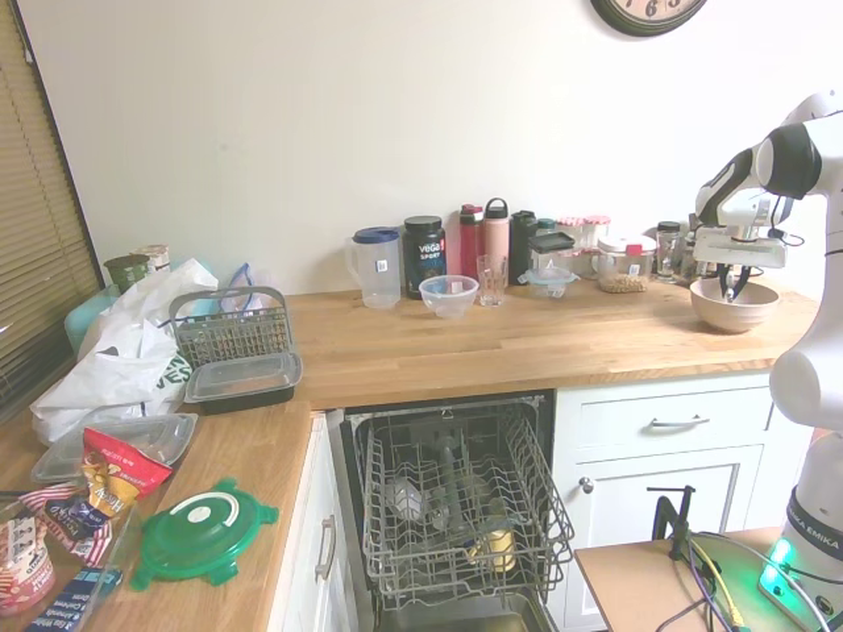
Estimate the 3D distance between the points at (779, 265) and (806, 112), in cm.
53.1
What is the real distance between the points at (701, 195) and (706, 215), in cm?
4.5
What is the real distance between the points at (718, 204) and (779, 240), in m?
0.239
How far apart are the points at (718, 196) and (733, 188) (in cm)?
4.6
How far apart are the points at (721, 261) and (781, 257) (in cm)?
12.1
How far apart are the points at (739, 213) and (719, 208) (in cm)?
4.6
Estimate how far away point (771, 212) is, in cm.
106.8
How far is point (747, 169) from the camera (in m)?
0.940
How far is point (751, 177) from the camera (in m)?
0.940
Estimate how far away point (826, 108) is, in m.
0.767
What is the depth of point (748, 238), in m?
1.192
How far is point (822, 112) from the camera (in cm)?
76.9
